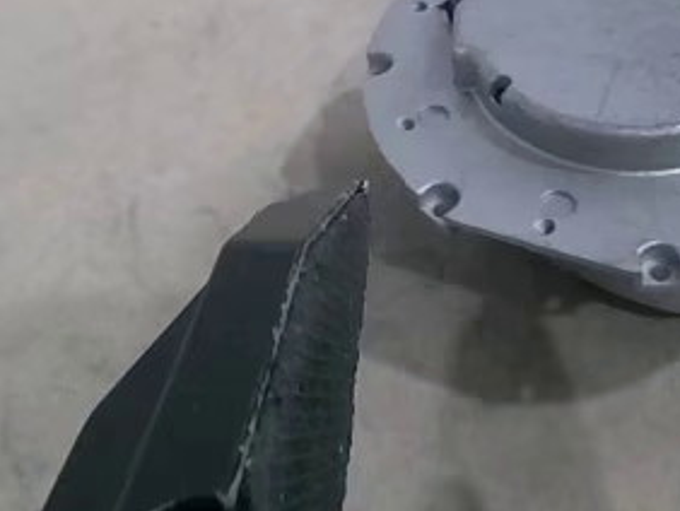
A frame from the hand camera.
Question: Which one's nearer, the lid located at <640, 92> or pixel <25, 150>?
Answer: The lid located at <640, 92>

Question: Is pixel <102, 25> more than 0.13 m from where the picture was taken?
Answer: Yes

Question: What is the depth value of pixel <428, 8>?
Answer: 0.193 m

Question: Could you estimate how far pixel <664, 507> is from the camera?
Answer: 0.151 m

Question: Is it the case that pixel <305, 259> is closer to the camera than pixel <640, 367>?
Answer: Yes

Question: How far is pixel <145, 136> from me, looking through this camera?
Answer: 0.228 m

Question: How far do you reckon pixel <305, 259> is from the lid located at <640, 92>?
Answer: 0.089 m

